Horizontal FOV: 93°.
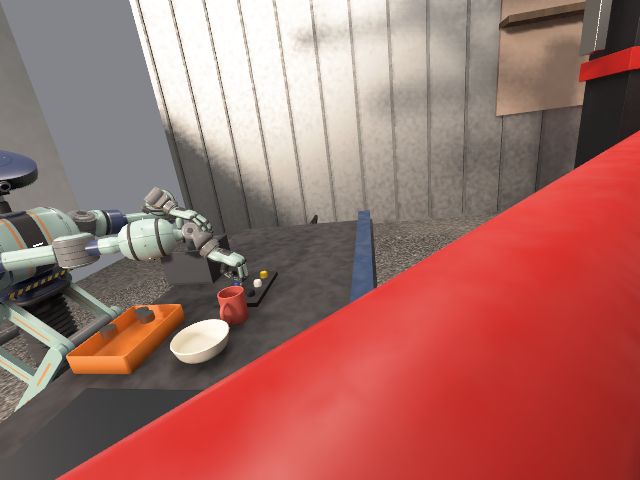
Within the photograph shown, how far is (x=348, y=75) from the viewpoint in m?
3.95

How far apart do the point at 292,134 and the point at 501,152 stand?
2810 mm

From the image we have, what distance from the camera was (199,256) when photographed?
1057 mm

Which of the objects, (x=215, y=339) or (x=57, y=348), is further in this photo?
(x=57, y=348)

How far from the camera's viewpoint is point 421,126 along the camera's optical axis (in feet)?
13.21

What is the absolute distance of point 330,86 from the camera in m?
4.02

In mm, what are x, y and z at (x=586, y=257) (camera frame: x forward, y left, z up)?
(183, -162, -11)

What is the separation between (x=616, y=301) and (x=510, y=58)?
4.58m

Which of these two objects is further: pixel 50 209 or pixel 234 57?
pixel 234 57

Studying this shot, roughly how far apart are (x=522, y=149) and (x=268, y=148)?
3.43 metres

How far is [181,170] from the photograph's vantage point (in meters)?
4.68

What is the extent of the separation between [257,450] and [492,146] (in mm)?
4704

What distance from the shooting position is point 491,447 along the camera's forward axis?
9.3 cm

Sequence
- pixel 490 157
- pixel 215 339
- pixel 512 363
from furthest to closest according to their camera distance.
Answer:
pixel 490 157 > pixel 215 339 > pixel 512 363

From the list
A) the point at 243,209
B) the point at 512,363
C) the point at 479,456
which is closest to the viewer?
the point at 479,456

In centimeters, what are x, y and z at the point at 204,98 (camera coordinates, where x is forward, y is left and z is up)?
(430.4, 164.7, 201.7)

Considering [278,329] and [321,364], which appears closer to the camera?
[321,364]

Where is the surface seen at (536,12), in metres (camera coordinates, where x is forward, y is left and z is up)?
(3.258, -2.337, 2.455)

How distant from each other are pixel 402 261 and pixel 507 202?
2174 mm

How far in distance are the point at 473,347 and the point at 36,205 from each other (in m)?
7.26

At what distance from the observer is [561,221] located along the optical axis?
0.23 m

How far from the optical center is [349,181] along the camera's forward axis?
4399 mm

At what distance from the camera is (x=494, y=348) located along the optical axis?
0.390 feet
